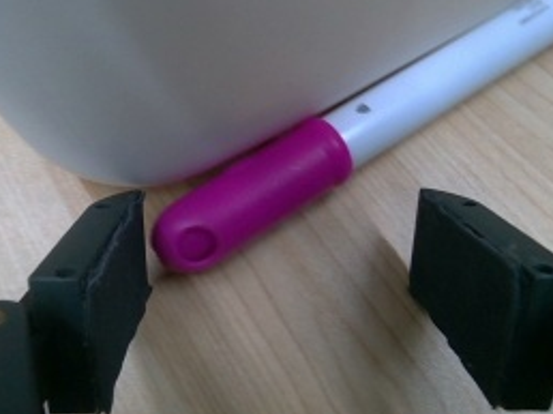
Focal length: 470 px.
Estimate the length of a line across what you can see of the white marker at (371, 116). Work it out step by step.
Physical size ≈ 1.4 cm
Endpoints: (358, 96), (389, 145)
Apparent size = √((389 − 358)² + (145 − 96)²) = 58 px
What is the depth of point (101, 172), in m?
0.093
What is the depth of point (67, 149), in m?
0.087
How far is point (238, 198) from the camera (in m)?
0.098
